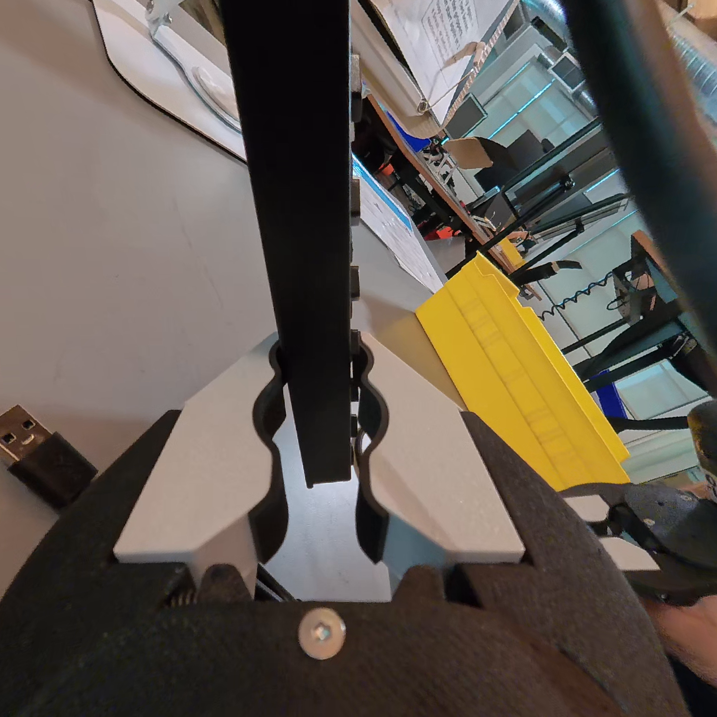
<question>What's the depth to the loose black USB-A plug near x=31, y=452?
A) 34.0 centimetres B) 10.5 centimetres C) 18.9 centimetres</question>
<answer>B</answer>
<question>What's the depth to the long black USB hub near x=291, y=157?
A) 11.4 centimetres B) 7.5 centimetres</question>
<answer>B</answer>
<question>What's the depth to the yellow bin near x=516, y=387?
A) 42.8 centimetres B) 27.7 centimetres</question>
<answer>A</answer>
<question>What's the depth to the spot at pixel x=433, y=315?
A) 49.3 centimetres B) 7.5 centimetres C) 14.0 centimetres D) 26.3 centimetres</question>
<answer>A</answer>
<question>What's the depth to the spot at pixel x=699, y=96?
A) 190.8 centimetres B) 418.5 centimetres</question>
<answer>B</answer>
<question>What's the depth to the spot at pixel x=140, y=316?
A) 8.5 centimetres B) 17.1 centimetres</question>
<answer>B</answer>
